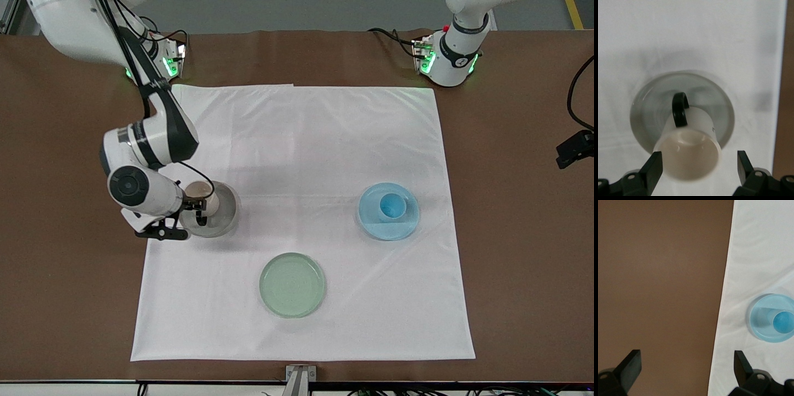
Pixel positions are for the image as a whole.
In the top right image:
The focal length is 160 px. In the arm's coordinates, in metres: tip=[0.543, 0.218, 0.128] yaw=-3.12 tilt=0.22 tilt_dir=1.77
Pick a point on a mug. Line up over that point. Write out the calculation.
Mug: at (690, 153)
Where the gripper would land: (699, 125)
Error right in the image ≈ -0.019 m
Error up in the image ≈ -0.075 m
Image right, in the arm's axes = (cos(yaw), sin(yaw)) = (cos(-3.12), sin(-3.12)) = (-1.000, -0.022)
Image up, in the arm's axes = (-sin(yaw), cos(yaw)) = (0.022, -1.000)
Move = error right × image right + error up × image up = -0.019 × (-1.000, -0.022) + (-0.075) × (0.022, -1.000) = (0.017, 0.075) m
Goal = tip + move = (0.543, 0.218) + (0.017, 0.075) = (0.560, 0.293) m
Length of the move = √(0.017² + 0.075²) = 0.077 m
Already lined up (within 0.02 m)? 0.077 ≥ 0.02, so no
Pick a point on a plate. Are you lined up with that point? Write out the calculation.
Plate: at (644, 118)
Where the gripper would land: (699, 125)
Error right in the image ≈ -0.100 m
Error up in the image ≈ -0.015 m, ignoring height (the point only appears above the landing spot because of the viewpoint)
Image right, in the arm's axes = (cos(yaw), sin(yaw)) = (cos(-3.12), sin(-3.12)) = (-1.000, -0.022)
Image up, in the arm's axes = (-sin(yaw), cos(yaw)) = (0.022, -1.000)
Move = error right × image right + error up × image up = -0.100 × (-1.000, -0.022) + (-0.015) × (0.022, -1.000) = (0.100, 0.017) m
Goal = tip + move = (0.543, 0.218) + (0.100, 0.017) = (0.643, 0.235) m
Length of the move = √(0.100² + 0.017²) = 0.101 m
Lined up (within 0.02 m)? 0.101 ≥ 0.02, so no
